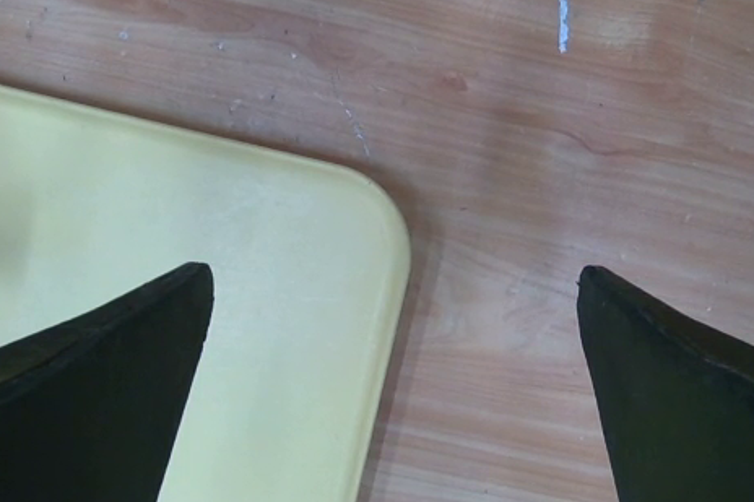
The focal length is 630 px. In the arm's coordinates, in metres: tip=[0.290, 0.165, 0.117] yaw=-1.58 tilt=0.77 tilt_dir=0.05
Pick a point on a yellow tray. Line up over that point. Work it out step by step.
Yellow tray: pixel (51, 203)
Where the gripper would land: (417, 223)
Error right in the image ~ -0.151 m
Error up in the image ~ 0.007 m
Image right, in the arm's axes = (cos(yaw), sin(yaw)) = (cos(-1.58), sin(-1.58)) = (-0.009, -1.000)
Image up, in the arm's axes = (-sin(yaw), cos(yaw)) = (1.000, -0.009)
Move = error right * image right + error up * image up = -0.151 * (-0.009, -1.000) + 0.007 * (1.000, -0.009) = (0.008, 0.151) m
Goal = tip + move = (0.290, 0.165) + (0.008, 0.151) = (0.298, 0.316) m
Length of the move = sqrt(0.008**2 + 0.151**2) = 0.151 m
Lined up to begin with (within 0.02 m)? 0.151 >= 0.02, so no
